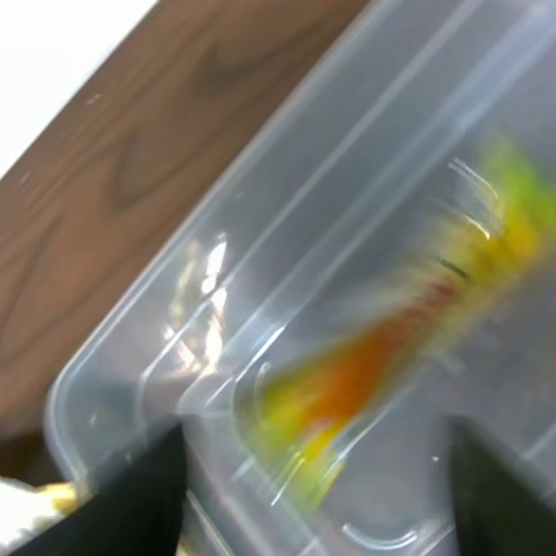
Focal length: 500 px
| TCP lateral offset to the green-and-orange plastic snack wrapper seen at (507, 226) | 0.08 m right. |
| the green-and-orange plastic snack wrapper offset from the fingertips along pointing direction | 0.13 m. |
